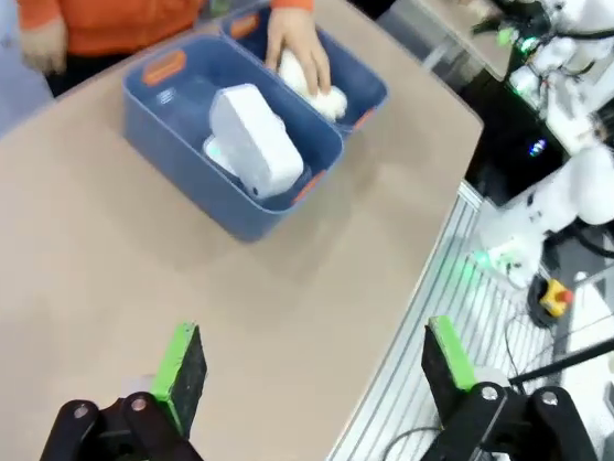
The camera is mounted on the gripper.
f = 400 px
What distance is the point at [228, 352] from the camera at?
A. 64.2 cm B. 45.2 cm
B. 45.2 cm
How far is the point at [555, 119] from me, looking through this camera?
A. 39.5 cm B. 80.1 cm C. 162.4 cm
C. 162.4 cm
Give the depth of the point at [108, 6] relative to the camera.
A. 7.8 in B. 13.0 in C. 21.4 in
C. 21.4 in
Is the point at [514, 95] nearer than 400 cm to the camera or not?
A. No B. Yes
B. Yes
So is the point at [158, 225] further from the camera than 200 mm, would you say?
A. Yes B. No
A. Yes
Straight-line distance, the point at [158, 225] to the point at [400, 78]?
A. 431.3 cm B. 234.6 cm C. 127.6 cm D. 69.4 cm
D. 69.4 cm
